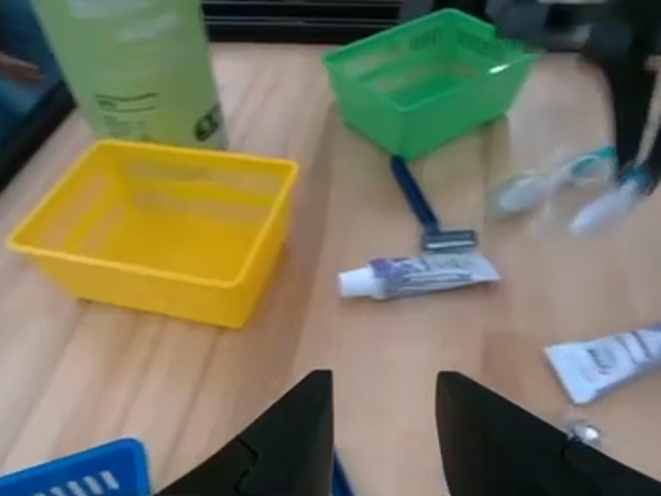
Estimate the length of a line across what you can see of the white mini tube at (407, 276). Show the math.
True size ~ 10.1 cm
Edges: (339, 283), (493, 268)
Size in pixels = sqrt((493 - 339)**2 + (283 - 268)**2) = 155 px
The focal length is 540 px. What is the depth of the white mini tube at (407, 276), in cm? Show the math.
Depth = focal length * true size / size in pixels = 540 * 10.1 / 155 = 35.2 cm
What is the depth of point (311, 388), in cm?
9.7
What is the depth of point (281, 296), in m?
0.353
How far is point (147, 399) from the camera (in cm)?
30.7
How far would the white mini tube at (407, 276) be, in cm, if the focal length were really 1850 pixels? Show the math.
Depth = focal length * true size / size in pixels = 1850 * 10.1 / 155 = 120.5 cm
